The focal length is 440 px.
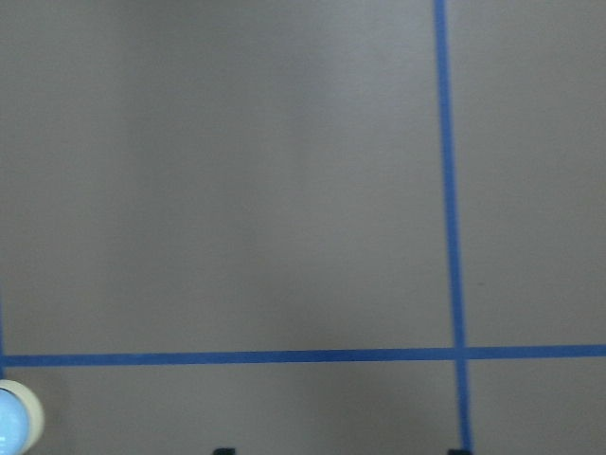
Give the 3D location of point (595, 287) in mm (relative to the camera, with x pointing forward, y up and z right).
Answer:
(358, -51, 240)

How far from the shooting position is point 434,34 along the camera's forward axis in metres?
0.36

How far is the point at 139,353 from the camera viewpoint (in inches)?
14.65

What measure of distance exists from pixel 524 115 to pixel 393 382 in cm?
24.7

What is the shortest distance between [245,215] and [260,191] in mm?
24

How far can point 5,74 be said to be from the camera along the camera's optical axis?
0.38 meters

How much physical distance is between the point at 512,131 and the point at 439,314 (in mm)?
163

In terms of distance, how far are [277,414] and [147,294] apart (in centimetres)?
15.0

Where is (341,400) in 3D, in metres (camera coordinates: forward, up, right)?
(0.365, -0.146, 0.032)

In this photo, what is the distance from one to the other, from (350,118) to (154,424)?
0.31 m

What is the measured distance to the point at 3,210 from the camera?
0.38 metres

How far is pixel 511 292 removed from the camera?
14.20 inches

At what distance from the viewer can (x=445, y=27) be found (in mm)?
363

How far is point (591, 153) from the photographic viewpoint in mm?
359

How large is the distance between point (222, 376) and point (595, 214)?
338 mm

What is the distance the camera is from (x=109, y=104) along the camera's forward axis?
0.38m

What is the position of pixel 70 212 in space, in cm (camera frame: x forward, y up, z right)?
(37.6, 1.1, -20.0)

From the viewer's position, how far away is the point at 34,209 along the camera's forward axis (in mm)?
377
